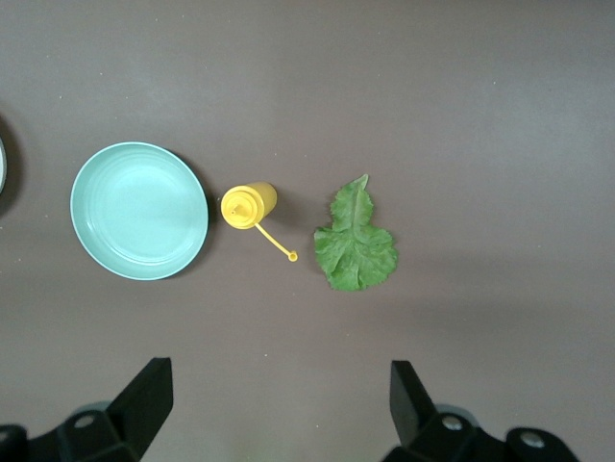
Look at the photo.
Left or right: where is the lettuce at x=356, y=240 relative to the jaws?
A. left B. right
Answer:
B.
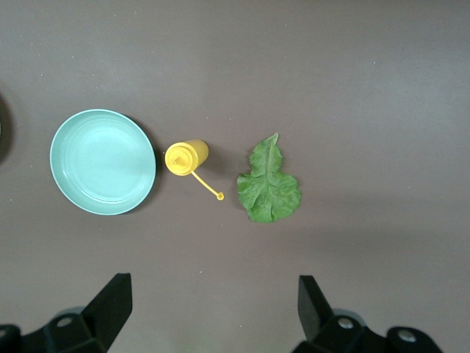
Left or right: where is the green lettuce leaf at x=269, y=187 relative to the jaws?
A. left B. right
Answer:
B.
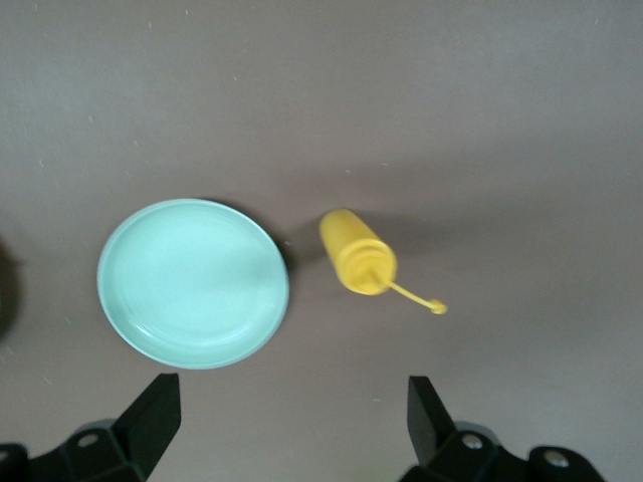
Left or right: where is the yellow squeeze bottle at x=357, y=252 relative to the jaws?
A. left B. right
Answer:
B.
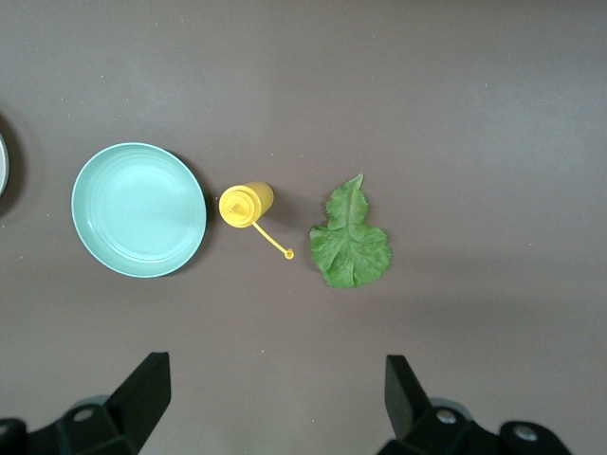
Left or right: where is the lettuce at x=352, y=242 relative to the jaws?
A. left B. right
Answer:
B.
